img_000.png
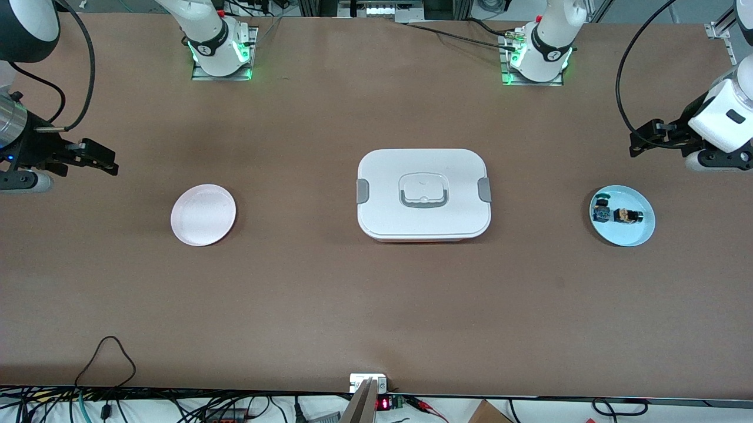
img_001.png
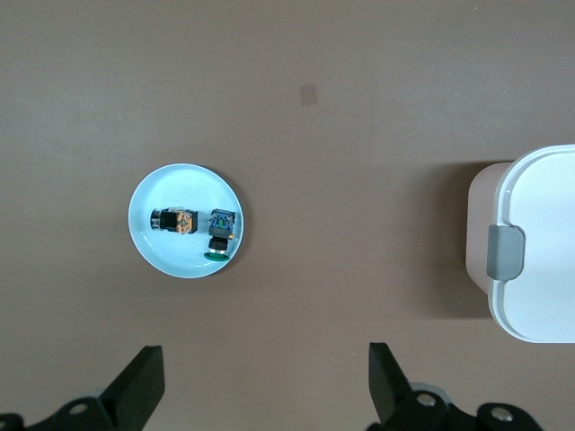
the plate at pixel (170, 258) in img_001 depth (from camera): 57 centimetres.
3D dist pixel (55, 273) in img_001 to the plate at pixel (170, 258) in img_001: 21 centimetres.
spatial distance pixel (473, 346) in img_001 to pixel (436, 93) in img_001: 41 centimetres.
